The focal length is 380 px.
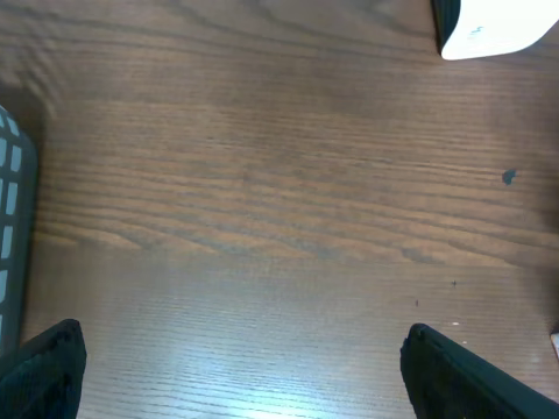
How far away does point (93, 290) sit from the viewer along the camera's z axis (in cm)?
33.9

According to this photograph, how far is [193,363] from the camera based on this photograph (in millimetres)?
338

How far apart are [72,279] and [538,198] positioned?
17.28 inches

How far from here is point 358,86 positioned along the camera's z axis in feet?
1.212

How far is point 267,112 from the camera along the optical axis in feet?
1.191

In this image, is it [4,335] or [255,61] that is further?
[255,61]

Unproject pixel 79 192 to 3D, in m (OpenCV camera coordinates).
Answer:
(-0.192, -0.016, 0.347)

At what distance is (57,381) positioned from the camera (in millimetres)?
78

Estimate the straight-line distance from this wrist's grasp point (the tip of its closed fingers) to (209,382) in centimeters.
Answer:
27.8

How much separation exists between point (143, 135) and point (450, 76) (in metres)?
0.299

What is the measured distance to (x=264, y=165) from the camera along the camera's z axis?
0.358 metres

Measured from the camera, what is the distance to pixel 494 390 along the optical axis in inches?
2.55

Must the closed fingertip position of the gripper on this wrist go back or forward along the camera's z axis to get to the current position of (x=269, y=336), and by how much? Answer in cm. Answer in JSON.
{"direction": "forward", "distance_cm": 24.9}

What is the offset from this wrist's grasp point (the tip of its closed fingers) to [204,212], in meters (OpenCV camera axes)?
(-0.062, -0.031, 0.256)

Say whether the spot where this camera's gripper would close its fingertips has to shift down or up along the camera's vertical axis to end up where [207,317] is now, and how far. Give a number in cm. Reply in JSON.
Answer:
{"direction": "down", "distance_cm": 6.5}

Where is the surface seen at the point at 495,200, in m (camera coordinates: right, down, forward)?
(0.197, -0.008, 0.365)

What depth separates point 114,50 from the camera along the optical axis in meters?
0.362

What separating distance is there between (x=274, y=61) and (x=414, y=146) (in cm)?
15.6

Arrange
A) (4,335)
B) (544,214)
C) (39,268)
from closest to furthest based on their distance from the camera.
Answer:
(4,335), (39,268), (544,214)

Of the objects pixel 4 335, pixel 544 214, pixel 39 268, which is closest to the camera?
pixel 4 335

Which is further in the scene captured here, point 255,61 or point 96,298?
point 255,61

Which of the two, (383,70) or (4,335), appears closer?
(4,335)

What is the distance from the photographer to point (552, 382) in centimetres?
35.2

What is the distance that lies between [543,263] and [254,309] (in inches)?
10.42

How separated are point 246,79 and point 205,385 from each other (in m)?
0.289

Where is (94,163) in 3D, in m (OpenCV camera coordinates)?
(-0.178, -0.045, 0.350)

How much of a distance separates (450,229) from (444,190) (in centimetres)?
3.7
